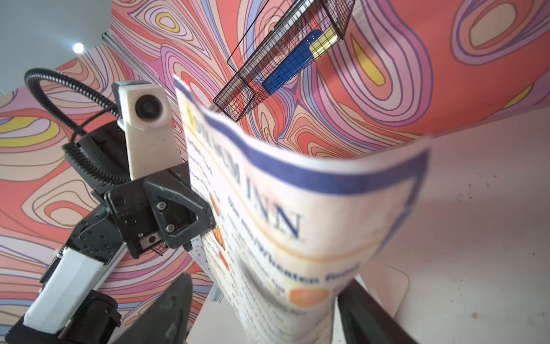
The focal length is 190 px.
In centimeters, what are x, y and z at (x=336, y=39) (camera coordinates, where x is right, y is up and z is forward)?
(12.1, 21.0, 32.7)

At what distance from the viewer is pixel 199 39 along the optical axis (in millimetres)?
670

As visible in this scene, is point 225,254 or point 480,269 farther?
point 480,269

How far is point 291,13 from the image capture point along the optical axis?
1.492 ft

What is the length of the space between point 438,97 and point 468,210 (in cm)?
27.7

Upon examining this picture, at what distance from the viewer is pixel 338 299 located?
90 millimetres

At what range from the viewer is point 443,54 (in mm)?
424

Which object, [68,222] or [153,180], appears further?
[68,222]

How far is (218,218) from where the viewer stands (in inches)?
5.37

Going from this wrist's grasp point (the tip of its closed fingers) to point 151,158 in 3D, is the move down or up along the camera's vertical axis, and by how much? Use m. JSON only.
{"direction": "up", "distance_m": 0.063}

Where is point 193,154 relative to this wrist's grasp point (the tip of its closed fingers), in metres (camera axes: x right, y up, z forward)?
(-0.050, 0.062, 0.036)

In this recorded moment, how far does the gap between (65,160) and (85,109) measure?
0.197m

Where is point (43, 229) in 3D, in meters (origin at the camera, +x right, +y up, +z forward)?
(-0.717, -0.173, 0.618)

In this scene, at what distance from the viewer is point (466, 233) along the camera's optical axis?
0.341m

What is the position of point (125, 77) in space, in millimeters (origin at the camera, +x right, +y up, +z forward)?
(-618, 389, 850)

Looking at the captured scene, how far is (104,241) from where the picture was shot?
0.268 metres

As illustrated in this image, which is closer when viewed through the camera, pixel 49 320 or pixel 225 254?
pixel 225 254

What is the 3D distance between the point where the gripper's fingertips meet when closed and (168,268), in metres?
0.878

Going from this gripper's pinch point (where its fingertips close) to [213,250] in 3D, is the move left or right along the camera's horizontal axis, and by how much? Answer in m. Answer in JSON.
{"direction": "left", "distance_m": 0.049}

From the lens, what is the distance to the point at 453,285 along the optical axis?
31.4 cm

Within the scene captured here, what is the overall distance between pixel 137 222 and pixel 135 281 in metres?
0.738

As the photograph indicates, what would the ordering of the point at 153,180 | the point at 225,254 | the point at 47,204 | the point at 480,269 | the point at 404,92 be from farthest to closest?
1. the point at 47,204
2. the point at 404,92
3. the point at 480,269
4. the point at 153,180
5. the point at 225,254

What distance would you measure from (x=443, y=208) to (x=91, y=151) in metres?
0.597

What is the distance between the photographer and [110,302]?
39.5 cm

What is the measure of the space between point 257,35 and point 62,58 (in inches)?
30.11

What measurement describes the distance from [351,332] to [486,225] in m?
0.424

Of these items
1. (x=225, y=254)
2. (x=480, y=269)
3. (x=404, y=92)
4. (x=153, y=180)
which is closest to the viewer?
(x=225, y=254)
